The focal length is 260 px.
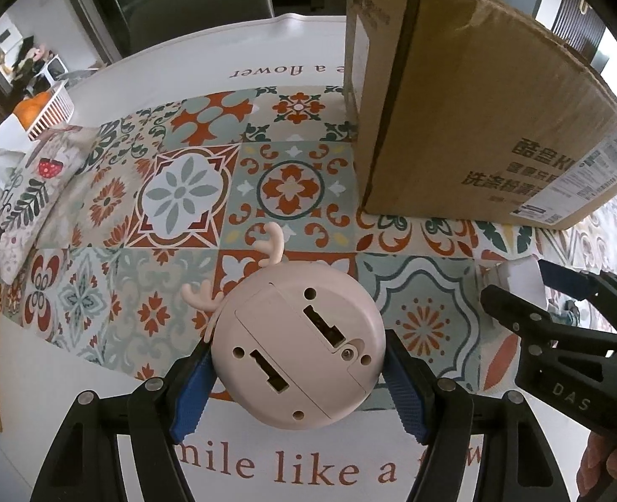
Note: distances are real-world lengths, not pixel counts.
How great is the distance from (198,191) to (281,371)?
0.163m

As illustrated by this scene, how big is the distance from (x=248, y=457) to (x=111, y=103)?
1.615 ft

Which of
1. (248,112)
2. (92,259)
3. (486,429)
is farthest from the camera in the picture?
(248,112)

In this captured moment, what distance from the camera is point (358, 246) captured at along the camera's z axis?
0.171m

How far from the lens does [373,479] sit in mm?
114

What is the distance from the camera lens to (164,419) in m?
0.057

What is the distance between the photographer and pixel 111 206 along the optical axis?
0.195 meters

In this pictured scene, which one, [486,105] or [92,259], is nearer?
[486,105]

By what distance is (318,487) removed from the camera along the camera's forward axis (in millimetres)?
113

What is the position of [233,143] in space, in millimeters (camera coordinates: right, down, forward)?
(-66, -96, 210)

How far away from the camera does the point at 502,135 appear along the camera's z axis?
3.41 inches

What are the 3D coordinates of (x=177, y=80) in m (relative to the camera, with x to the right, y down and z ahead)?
(-0.179, -0.241, 0.270)

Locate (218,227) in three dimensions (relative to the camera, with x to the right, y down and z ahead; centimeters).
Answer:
(-6.5, -1.7, 18.0)

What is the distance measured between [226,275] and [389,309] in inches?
4.27

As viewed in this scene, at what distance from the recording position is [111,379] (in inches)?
5.45

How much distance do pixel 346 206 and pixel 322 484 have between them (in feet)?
0.628

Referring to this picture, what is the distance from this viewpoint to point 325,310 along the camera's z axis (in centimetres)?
9.0

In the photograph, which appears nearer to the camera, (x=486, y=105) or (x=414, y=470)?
(x=486, y=105)

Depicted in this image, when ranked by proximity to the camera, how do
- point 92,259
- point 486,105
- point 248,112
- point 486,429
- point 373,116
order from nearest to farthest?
1. point 486,429
2. point 486,105
3. point 373,116
4. point 92,259
5. point 248,112

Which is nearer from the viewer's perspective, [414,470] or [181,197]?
[414,470]

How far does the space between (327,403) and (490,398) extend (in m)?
0.061

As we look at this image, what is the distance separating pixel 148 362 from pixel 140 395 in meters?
0.109

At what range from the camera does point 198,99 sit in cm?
24.4
